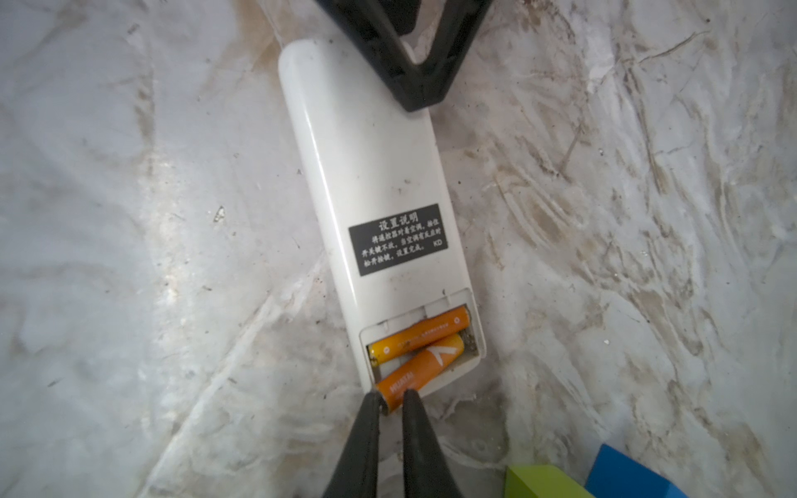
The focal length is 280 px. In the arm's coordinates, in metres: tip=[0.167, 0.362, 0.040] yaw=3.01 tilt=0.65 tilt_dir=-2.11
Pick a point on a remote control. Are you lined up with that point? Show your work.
Remote control: at (370, 181)
Going straight down, the gripper lands at: (388, 406)
Gap right in the picture ≈ -0.007 m
Gap up in the picture ≈ 0.073 m
Picture right, in the arm's axes = (cos(yaw), sin(yaw)) = (cos(3.01), sin(3.01)) = (-0.991, 0.131)
Picture up, in the arm's axes = (-sin(yaw), cos(yaw)) = (-0.131, -0.991)
Move = gap right · picture right + gap up · picture up = -0.007 · (-0.991, 0.131) + 0.073 · (-0.131, -0.991) = (-0.003, -0.073) m
Target = tip + move = (0.167, 0.362) + (-0.003, -0.073) = (0.164, 0.289) m
Distance to move = √((-0.003)² + (-0.073)²) = 0.073 m
Lined up (within 0.02 m)? 0.073 ≥ 0.02, so no
